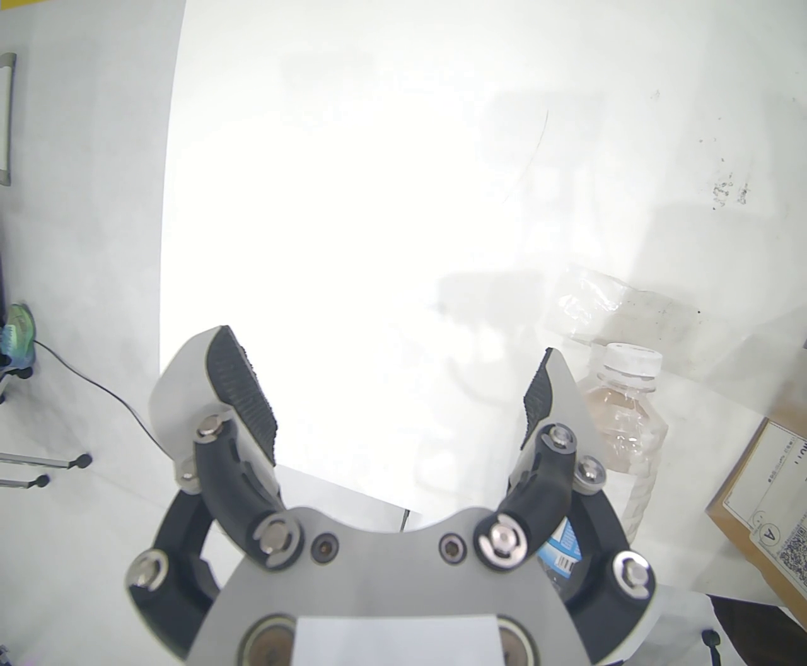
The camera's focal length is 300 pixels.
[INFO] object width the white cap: 0.018 meters
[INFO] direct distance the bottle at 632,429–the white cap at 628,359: 0.041 meters
